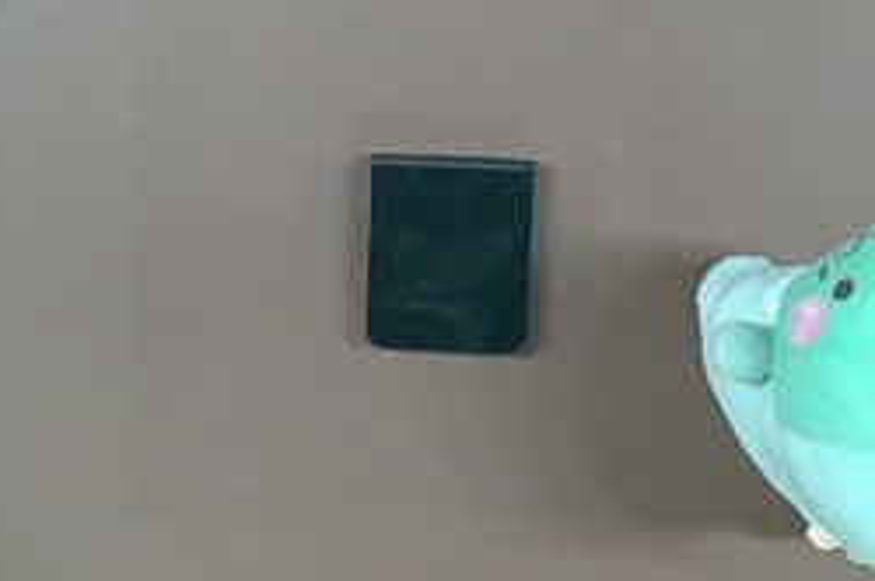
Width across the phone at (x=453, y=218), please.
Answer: 7.2 cm
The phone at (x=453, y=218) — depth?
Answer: 58.8 cm
